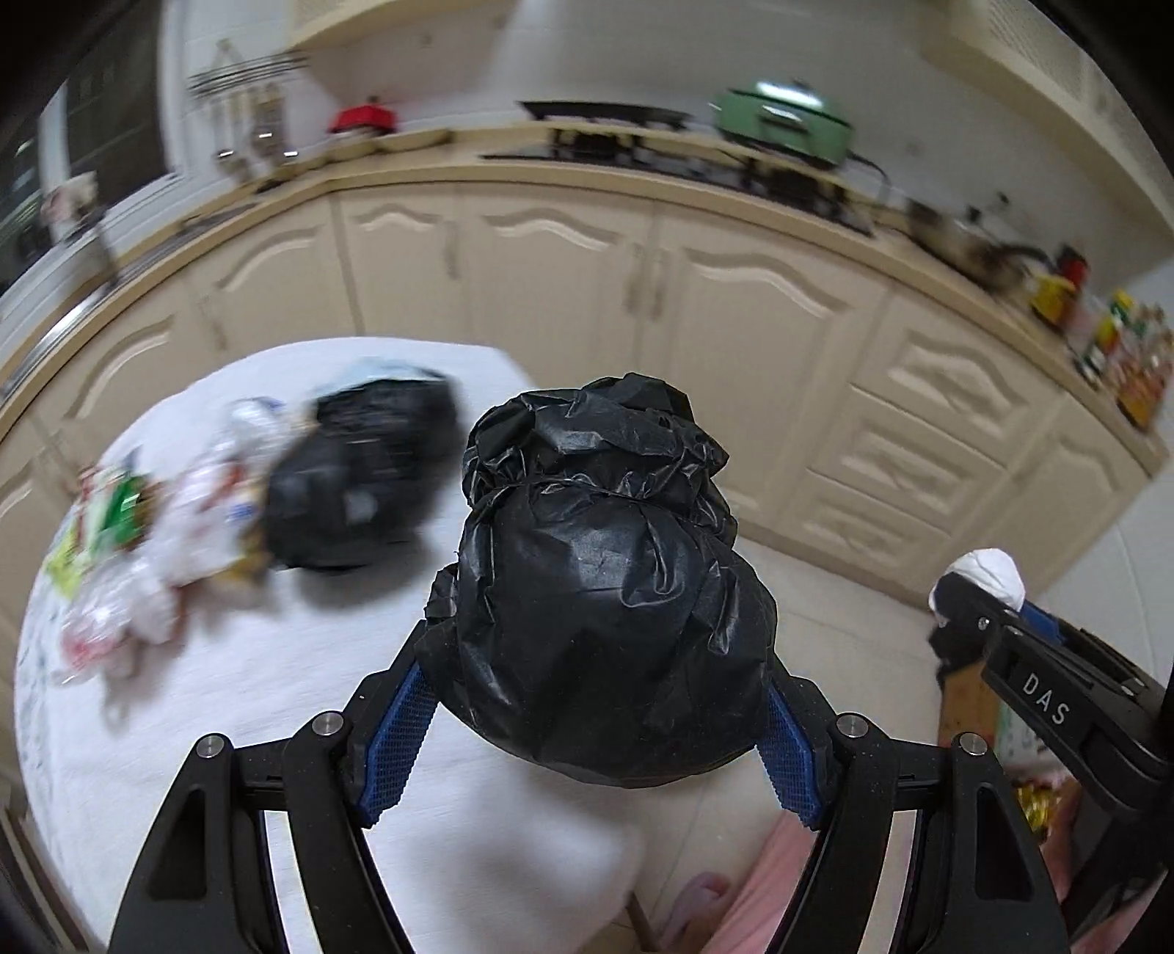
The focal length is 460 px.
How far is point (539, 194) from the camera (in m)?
0.69
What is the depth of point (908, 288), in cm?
53.5
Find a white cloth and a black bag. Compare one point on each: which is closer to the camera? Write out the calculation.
White cloth: at (495, 853), depth ~ 13.9 cm
Black bag: at (601, 634), depth ~ 7.9 cm
Comparison: 7.9 < 13.9
Closer: black bag
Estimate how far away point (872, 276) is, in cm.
55.6
